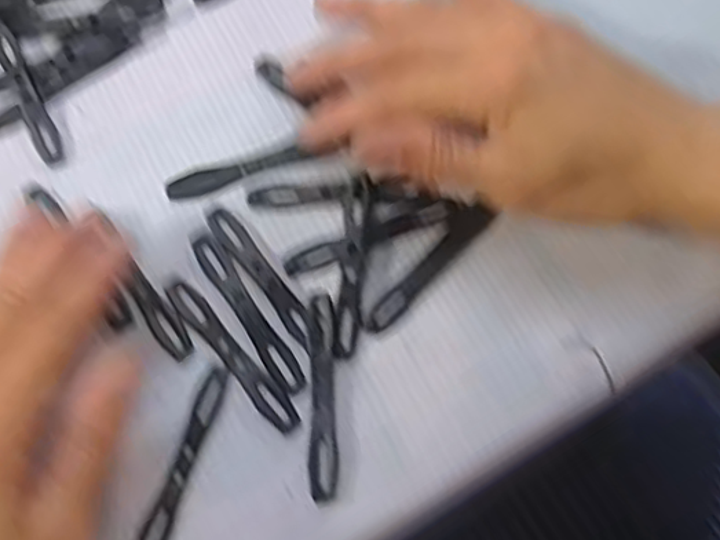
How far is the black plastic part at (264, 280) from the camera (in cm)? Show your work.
Opposite edges: (206, 219), (308, 346)
Physical size ≈ 6.0 cm
Size in pixels = √((308 − 206)² + (346 − 219)²) = 163 px
Focal length ≈ 830 px
Depth = focal length × physical size ÷ size in pixels = 830 × 6.0 ÷ 163 = 30.6 cm
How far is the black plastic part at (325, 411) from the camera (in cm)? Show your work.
Opposite edges: (323, 292), (322, 504)
Physical size ≈ 7.4 cm
Size in pixels = √((323 − 322)² + (504 − 292)²) = 212 px
Depth = focal length × physical size ÷ size in pixels = 830 × 7.4 ÷ 212 = 29.0 cm
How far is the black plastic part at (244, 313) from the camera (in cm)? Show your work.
Opposite edges: (199, 235), (298, 392)
Physical size ≈ 6.8 cm
Size in pixels = √((298 − 199)² + (392 − 235)²) = 186 px
Depth = focal length × physical size ÷ size in pixels = 830 × 6.8 ÷ 186 = 30.3 cm
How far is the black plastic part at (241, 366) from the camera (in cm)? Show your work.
Opposite edges: (175, 279), (298, 424)
Physical size ≈ 6.8 cm
Size in pixels = √((298 − 175)² + (424 − 279)²) = 190 px
Depth = focal length × physical size ÷ size in pixels = 830 × 6.8 ÷ 190 = 29.7 cm
